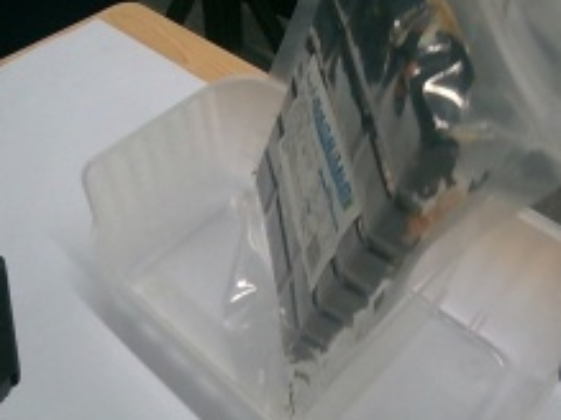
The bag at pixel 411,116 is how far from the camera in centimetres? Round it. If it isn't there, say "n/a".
18 cm
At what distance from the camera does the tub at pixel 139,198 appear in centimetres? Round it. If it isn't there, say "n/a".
33 cm
